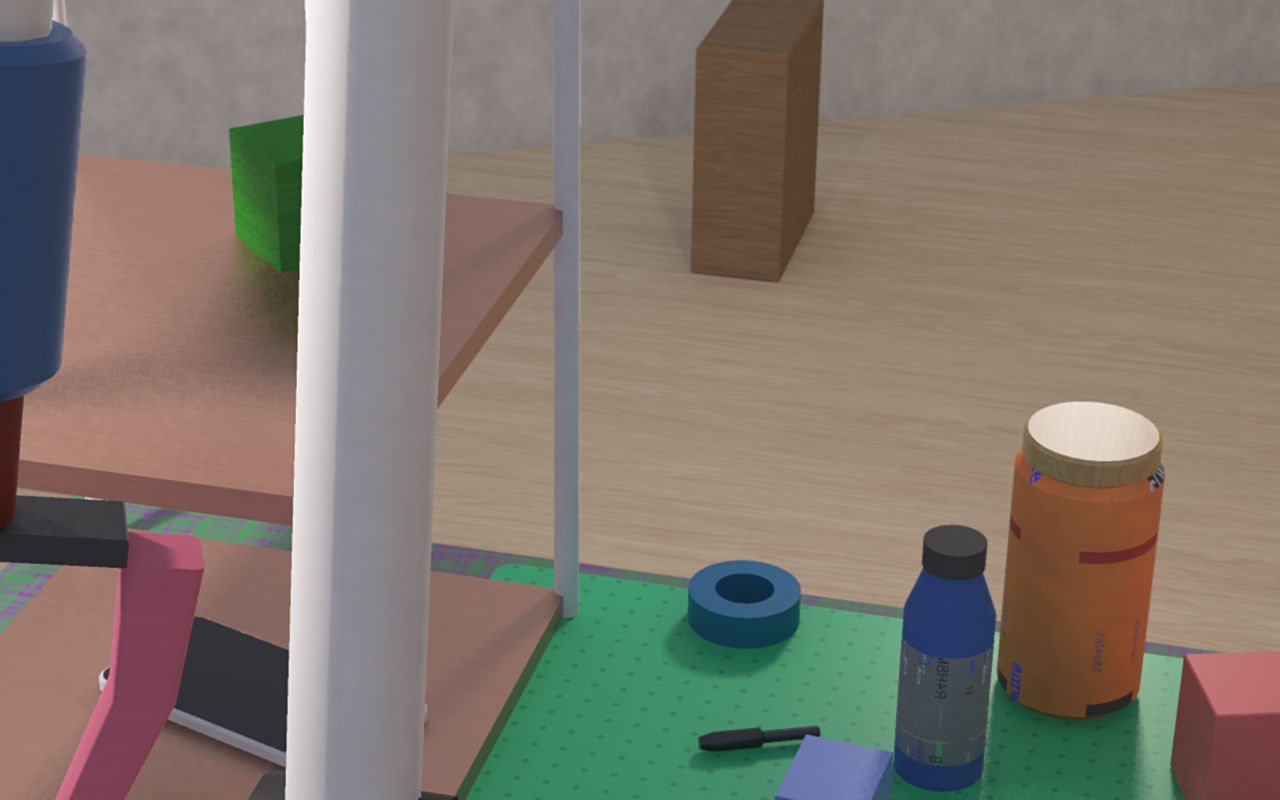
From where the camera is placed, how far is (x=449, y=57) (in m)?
0.800

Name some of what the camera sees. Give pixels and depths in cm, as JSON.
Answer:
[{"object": "jar", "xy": [1080, 560], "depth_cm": 124.7}, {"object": "bottle", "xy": [945, 664], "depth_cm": 120.5}]

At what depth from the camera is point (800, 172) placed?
162.76 inches

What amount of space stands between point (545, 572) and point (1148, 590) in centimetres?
33.8

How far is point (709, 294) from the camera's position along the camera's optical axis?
402.4 centimetres

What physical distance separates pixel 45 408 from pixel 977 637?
1.446 feet

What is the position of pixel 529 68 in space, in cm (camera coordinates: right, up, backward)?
(-19.5, 58.6, -452.8)

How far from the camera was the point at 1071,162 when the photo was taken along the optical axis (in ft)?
14.956

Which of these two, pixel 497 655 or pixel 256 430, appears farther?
pixel 497 655

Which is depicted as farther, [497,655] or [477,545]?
[477,545]

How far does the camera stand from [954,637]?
3.931ft

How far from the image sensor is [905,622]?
1.215m

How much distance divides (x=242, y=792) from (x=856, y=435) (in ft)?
8.017

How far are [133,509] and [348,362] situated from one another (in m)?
0.705

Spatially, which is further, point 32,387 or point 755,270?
point 755,270

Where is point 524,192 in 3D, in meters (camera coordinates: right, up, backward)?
(-0.198, 0.356, -4.397)

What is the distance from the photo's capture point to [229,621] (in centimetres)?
134.4

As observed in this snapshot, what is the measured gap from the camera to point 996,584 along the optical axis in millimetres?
3233
